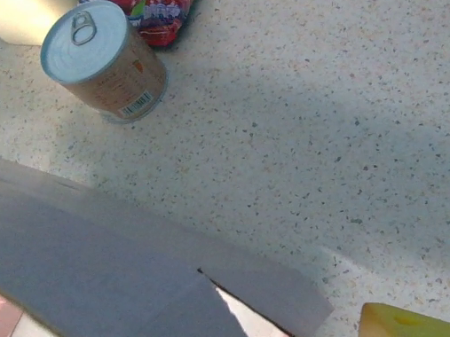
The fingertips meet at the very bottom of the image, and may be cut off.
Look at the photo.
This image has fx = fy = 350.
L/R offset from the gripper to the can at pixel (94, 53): left by 13 centimeters
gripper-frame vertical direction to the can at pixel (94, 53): up
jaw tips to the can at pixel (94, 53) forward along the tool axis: 21 centimeters
